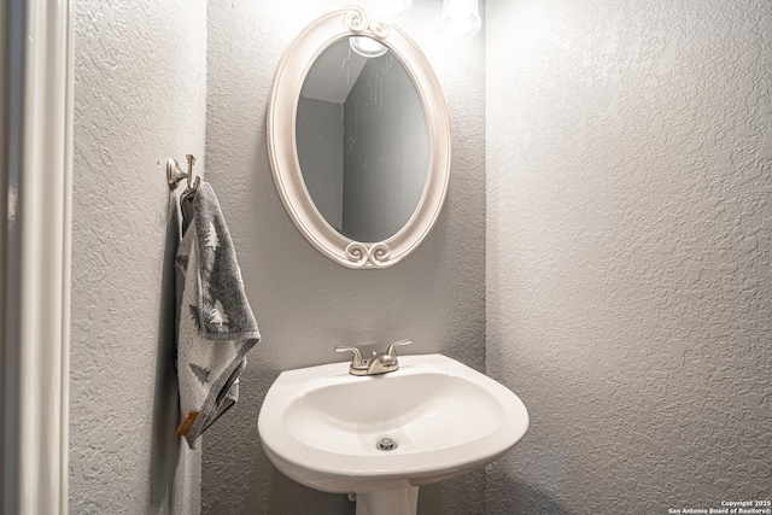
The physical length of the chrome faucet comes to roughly 209 mm.
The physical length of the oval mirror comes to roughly 757 mm.
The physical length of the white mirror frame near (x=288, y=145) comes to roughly 746 mm.
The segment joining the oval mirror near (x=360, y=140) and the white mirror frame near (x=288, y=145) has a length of 205 mm.
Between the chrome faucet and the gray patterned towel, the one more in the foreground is the gray patterned towel.
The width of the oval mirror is 522 mm.
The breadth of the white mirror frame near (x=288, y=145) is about 522 mm.
